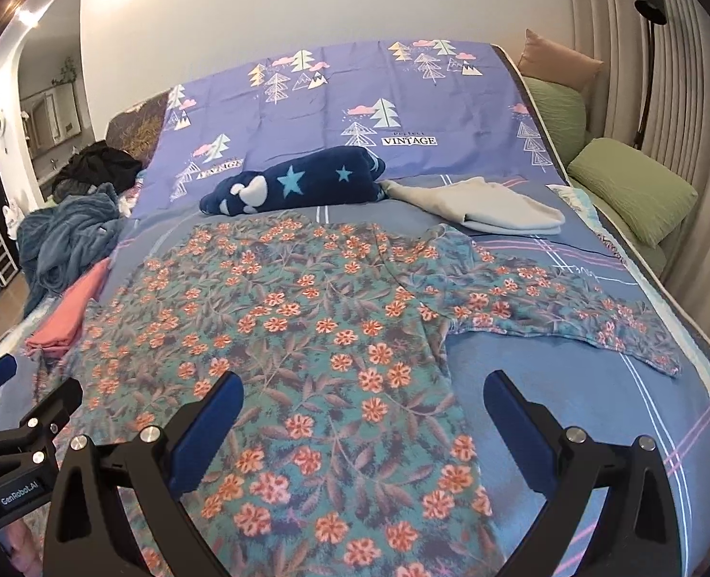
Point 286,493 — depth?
14.0 centimetres
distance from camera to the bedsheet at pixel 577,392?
17.9 centimetres
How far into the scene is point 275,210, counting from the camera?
51.2 centimetres
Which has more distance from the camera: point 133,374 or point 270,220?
point 270,220
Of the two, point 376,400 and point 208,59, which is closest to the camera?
point 376,400
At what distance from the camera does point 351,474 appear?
15.3 centimetres
